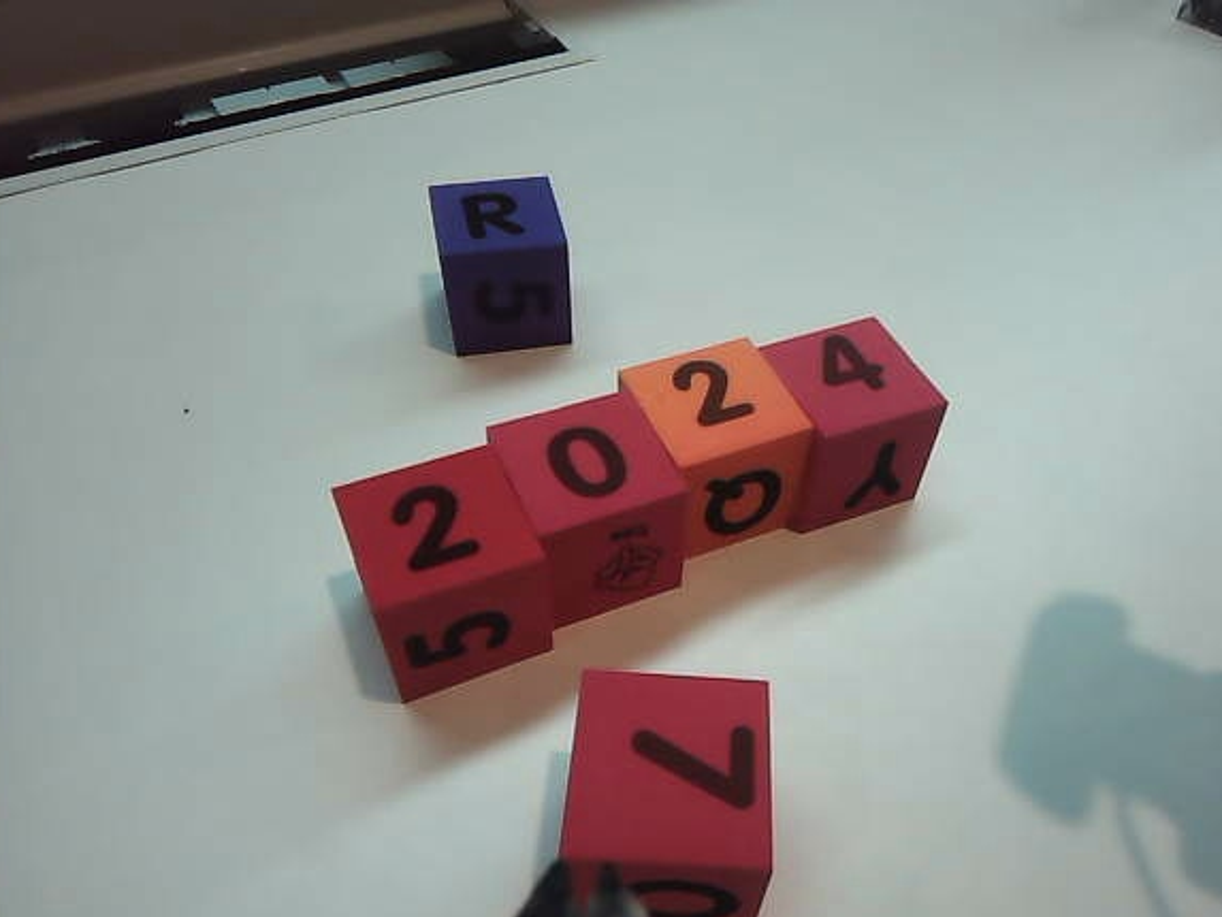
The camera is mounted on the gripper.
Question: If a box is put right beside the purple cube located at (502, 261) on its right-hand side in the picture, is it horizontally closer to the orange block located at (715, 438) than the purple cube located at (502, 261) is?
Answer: yes

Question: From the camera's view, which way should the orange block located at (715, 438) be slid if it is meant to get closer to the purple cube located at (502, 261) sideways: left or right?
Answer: left

